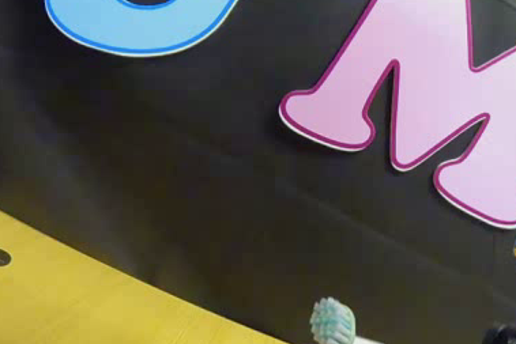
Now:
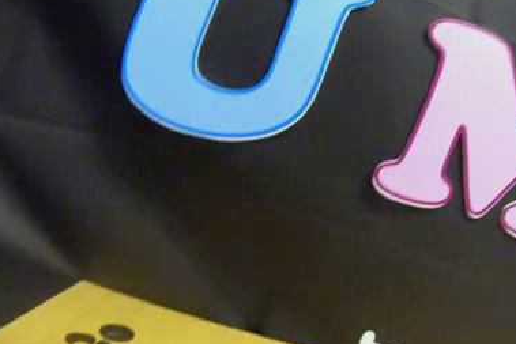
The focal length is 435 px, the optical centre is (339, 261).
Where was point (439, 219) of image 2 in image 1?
[356, 167]
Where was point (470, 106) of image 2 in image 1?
[407, 41]
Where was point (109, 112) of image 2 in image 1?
[30, 29]
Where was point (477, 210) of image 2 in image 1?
[404, 162]
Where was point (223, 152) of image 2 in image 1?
[126, 70]
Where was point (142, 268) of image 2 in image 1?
[40, 197]
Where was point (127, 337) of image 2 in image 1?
[2, 263]
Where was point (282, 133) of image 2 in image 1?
[186, 52]
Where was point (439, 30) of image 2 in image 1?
out of view
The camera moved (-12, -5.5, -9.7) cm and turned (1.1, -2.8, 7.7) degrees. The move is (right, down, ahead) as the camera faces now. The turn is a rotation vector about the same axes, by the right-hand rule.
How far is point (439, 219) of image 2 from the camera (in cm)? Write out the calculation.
In image 1: (356, 167)
Lens distortion: too large to triangulate
Depth by eye ≈ 63.1 cm
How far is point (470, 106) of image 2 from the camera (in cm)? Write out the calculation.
In image 1: (407, 41)
Lens distortion: too large to triangulate
Depth by eye ≈ 55.9 cm
